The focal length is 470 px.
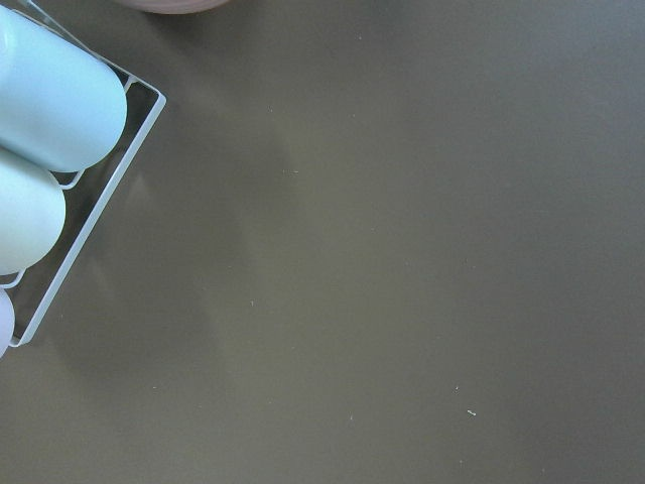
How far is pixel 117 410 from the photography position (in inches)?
14.73

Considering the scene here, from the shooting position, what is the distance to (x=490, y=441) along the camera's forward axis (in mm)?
385

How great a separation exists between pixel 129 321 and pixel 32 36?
21.7cm

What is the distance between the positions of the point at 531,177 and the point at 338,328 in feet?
0.654

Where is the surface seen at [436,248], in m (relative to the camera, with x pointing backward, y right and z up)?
(-0.380, 0.092, -0.003)

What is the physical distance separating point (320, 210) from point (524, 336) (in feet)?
0.643

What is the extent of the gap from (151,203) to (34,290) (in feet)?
0.374

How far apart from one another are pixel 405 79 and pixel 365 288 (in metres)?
0.172

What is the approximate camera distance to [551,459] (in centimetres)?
38.7

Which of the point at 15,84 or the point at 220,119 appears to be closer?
the point at 15,84

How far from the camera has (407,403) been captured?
0.382 meters

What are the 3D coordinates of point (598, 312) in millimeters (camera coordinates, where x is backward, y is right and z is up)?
(-386, 227, -56)

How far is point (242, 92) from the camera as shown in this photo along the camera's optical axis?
14.68 inches

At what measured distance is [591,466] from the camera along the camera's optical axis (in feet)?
1.275

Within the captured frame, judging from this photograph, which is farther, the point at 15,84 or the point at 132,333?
the point at 132,333

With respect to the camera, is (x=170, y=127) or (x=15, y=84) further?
(x=170, y=127)

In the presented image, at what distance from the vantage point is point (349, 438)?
1.250 feet

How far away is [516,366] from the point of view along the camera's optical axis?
0.385 metres

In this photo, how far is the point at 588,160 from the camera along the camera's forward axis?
383 millimetres

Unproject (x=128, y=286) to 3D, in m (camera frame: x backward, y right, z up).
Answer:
(-0.373, -0.155, -0.033)

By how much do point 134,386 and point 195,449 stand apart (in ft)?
0.229
